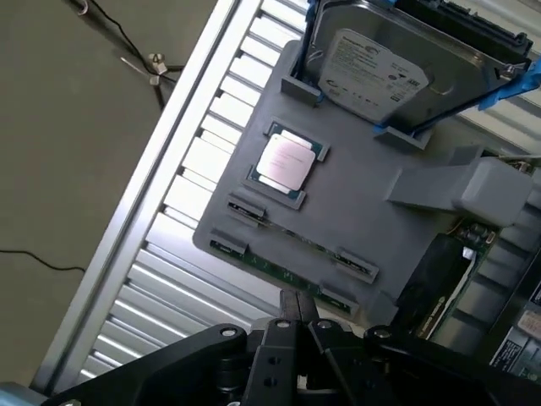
Q1. At which pixel can you see any ram, and how far away, in m? (Use unknown if it's out of view.)
A1. [275, 273], 0.291 m

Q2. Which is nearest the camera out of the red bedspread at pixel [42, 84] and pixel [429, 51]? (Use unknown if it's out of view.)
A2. unknown

Q3. Figure out whether pixel [420, 31] or pixel [38, 104] is nearer the camera.
A3. Pixel [420, 31] is closest.

Q4. Let me know the depth of pixel [104, 385]. In m, please.
A4. It's 0.076 m away.

Q5. Locate a grey holder with one point. (Use unknown if it's out of view.)
A5. [363, 207]

